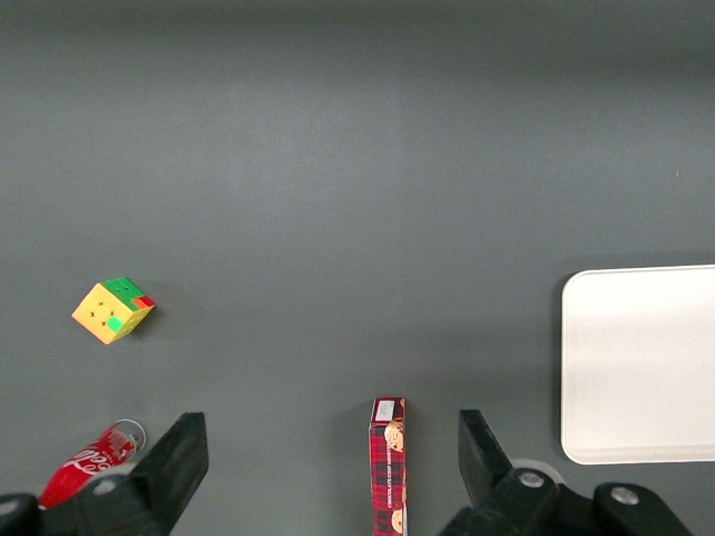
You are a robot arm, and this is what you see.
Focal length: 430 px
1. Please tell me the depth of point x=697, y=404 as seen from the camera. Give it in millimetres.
575 mm
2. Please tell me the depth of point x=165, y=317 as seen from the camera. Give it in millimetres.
584 mm
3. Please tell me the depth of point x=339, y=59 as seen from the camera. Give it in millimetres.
535 mm
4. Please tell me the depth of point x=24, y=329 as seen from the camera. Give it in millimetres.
591 mm
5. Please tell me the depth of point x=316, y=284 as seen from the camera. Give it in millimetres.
572 mm
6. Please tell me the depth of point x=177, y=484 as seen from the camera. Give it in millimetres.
125 mm
